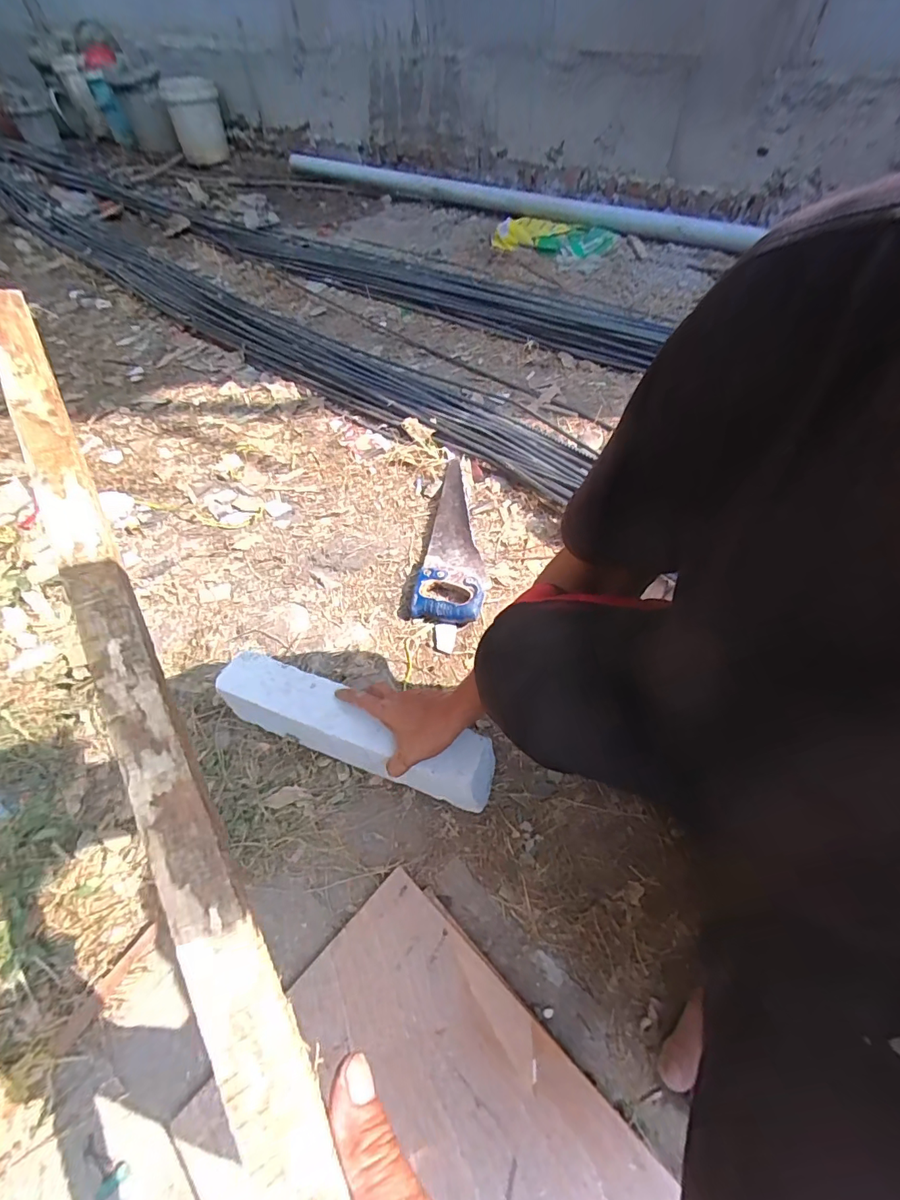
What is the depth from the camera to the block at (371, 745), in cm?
64.0
